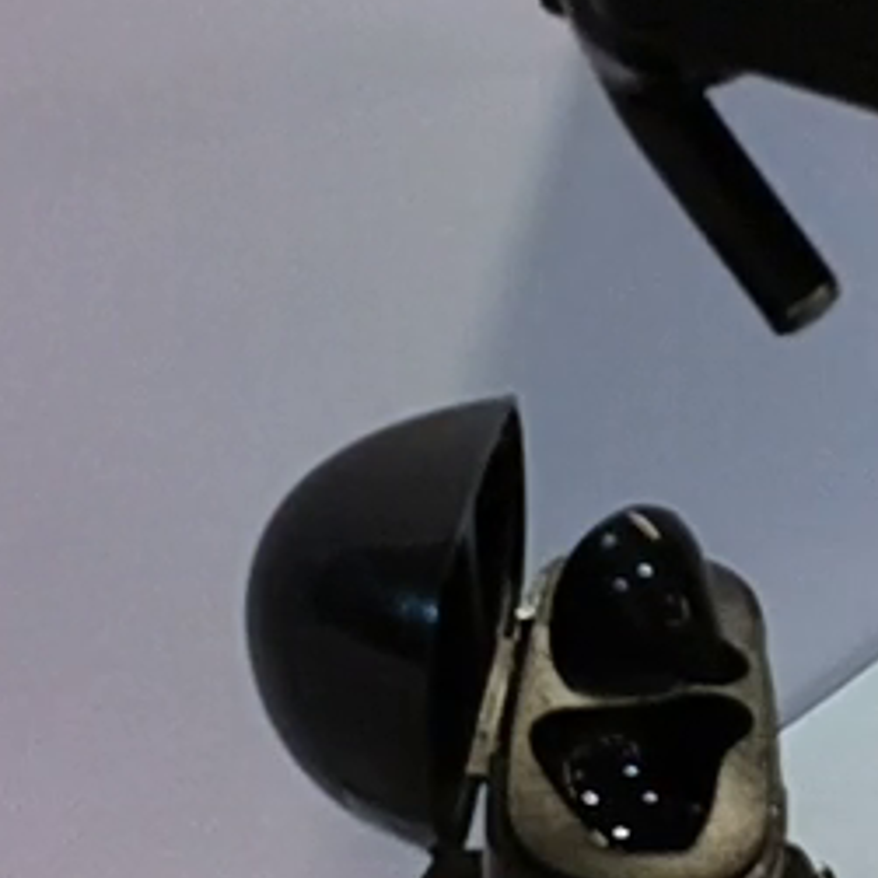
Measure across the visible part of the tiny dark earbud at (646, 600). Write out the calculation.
Physical span ~ 1.2 cm
Endpoints: (549, 615), (709, 591)
Apparent span = sqrt((709 - 549)**2 + (615 - 591)**2) = 162 px
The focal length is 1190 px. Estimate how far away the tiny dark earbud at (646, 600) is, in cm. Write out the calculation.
Depth = focal length * physical span / apparent span = 1190 * 1.2 / 162 = 8.8 cm
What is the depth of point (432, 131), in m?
0.66
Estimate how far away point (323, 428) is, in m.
0.60
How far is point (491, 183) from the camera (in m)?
0.68
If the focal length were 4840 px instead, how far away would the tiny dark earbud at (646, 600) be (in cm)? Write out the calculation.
Depth = focal length * physical span / apparent span = 4840 * 1.2 / 162 = 35.9 cm
